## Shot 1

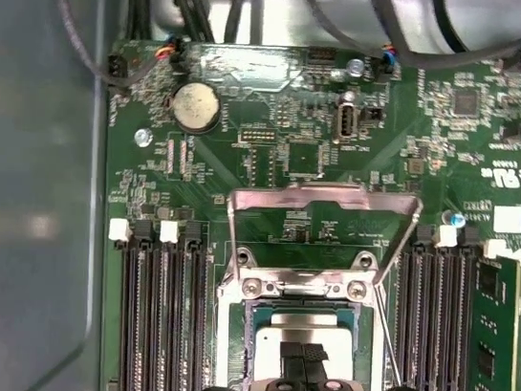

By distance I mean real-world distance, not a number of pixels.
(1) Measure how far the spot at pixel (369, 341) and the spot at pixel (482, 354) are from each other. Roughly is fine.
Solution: 0.05 metres
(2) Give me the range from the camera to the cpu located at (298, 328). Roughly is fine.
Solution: 0.16 metres
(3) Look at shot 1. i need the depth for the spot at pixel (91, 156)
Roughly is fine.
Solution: 0.16 metres
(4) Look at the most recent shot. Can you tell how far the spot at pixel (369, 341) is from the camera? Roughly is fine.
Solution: 0.17 metres
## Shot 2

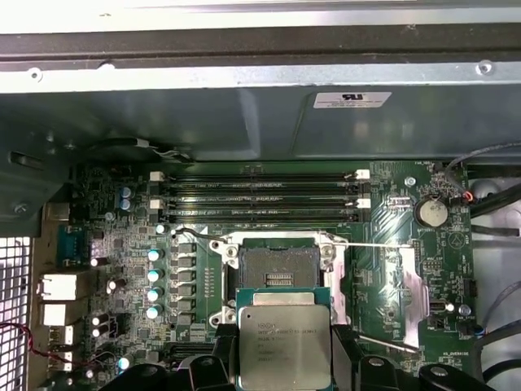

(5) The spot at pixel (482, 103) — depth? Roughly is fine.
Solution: 0.14 metres
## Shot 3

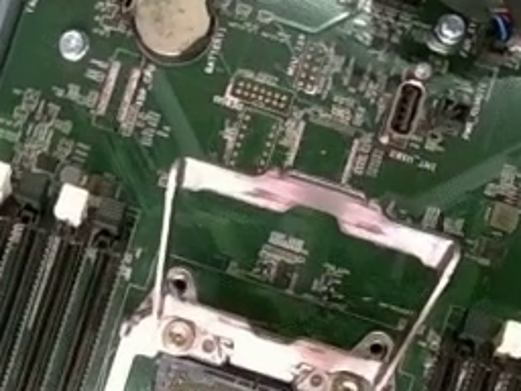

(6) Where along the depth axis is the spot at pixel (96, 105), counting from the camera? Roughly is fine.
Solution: 0.22 metres
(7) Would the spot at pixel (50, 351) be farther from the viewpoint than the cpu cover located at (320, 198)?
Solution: yes
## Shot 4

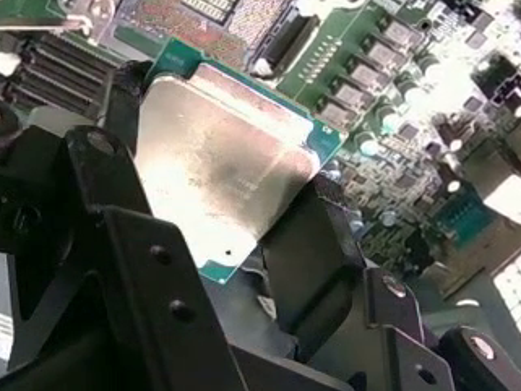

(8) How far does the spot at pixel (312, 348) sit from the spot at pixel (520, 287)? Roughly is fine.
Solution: 0.18 metres
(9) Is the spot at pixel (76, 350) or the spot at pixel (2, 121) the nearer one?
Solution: the spot at pixel (76, 350)
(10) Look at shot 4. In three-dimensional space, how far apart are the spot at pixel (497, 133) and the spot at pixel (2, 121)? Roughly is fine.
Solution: 0.24 metres
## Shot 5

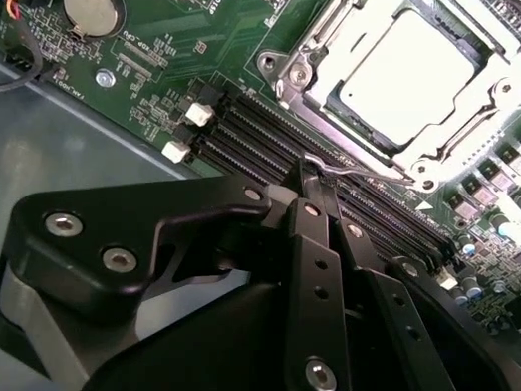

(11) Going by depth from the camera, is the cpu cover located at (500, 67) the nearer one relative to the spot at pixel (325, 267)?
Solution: no
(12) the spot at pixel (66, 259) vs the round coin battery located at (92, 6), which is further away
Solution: the round coin battery located at (92, 6)
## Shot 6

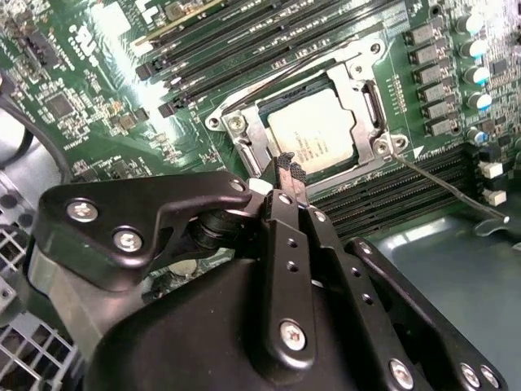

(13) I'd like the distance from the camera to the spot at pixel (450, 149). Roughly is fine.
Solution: 0.19 metres
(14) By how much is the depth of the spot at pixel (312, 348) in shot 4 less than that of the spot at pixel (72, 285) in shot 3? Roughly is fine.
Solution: 0.09 metres
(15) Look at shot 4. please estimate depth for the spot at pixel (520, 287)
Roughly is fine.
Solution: 0.28 metres
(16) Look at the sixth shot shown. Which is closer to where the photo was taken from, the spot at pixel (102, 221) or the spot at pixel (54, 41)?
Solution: the spot at pixel (102, 221)
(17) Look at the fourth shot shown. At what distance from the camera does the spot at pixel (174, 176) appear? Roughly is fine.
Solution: 0.15 metres
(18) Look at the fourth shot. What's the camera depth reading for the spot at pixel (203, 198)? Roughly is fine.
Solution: 0.15 metres
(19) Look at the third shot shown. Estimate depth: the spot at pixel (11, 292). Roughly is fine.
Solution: 0.21 metres
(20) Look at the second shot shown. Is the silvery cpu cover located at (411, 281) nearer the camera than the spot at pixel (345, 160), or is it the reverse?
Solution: the silvery cpu cover located at (411, 281)
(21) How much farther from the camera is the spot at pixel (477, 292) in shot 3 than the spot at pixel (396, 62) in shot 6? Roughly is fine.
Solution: 0.04 metres
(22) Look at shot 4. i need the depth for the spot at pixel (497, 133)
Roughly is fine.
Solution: 0.29 metres
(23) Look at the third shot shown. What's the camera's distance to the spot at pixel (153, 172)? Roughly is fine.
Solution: 0.22 metres
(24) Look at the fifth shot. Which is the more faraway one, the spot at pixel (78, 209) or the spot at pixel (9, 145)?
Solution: the spot at pixel (9, 145)
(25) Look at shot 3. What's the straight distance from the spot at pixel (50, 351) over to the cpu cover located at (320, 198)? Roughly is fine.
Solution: 0.10 metres
